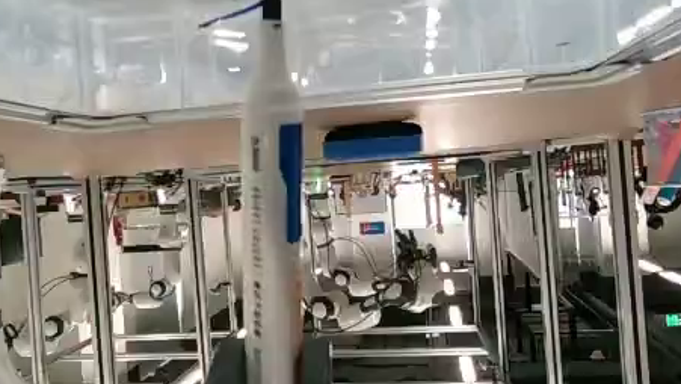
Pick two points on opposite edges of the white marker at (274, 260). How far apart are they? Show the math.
True size ≈ 1.3 cm
Opposite edges: (243, 260), (298, 260)
Apparent size = 298 − 243 = 55 px
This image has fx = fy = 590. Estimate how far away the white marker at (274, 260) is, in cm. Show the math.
Depth = focal length × true size / apparent size = 590 × 1.3 / 55 = 13.9 cm
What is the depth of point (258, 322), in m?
0.136
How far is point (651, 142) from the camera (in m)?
0.750
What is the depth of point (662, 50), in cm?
22.7
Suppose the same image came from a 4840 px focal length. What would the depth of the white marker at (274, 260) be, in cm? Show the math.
Depth = focal length × true size / apparent size = 4840 × 1.3 / 55 = 114.4 cm
